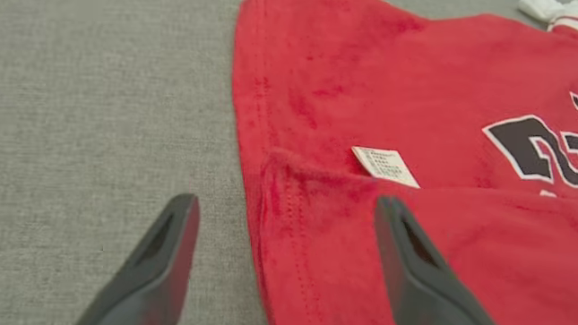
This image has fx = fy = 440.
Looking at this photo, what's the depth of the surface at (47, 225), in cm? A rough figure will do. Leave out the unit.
16
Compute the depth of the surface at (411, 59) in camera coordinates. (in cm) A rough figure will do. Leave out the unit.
28
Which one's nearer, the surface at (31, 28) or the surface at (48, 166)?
surface at (48, 166)
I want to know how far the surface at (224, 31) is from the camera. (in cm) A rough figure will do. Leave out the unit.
27
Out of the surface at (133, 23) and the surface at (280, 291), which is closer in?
surface at (280, 291)
